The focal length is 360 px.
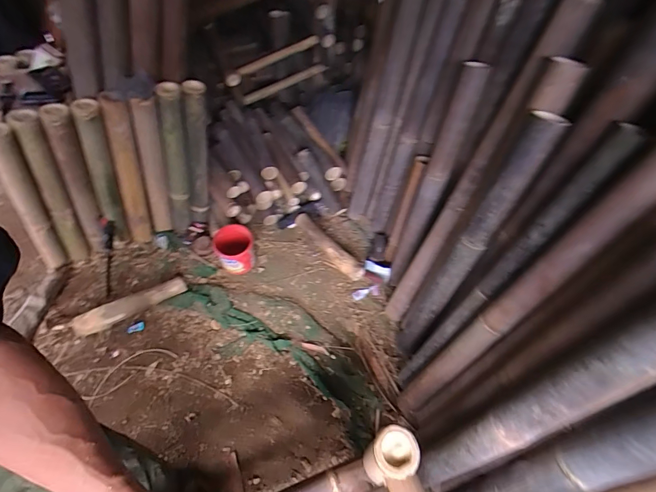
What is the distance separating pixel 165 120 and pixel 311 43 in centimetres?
104.9

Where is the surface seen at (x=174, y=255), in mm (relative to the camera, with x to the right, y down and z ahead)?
(-616, 37, 1443)

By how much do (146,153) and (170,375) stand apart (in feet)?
2.403

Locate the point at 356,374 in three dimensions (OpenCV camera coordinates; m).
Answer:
(0.094, 0.421, 1.175)

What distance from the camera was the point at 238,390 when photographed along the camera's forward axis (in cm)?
115.0

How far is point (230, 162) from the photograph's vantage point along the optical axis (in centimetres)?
160.1

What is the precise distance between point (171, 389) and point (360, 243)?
2.885 feet

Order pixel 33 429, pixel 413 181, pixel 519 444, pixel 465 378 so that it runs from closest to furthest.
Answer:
1. pixel 33 429
2. pixel 519 444
3. pixel 465 378
4. pixel 413 181

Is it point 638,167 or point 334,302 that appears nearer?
point 638,167

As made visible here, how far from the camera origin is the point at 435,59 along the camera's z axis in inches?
42.47

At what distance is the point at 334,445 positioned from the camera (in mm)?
1052

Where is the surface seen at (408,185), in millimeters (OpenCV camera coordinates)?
(296, -222, 1311)

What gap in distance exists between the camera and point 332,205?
1657 millimetres

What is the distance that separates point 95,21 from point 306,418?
1.260 metres

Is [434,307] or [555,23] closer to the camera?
[555,23]

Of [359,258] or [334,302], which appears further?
[359,258]

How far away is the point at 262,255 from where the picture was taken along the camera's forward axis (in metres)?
1.472

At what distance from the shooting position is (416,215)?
3.954 ft

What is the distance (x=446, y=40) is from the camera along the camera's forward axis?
1.050 metres

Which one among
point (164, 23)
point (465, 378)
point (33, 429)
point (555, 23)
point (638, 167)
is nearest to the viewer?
point (33, 429)

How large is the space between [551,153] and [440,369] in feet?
1.925

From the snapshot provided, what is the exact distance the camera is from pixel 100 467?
34.5 centimetres

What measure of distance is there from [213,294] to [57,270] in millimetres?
617
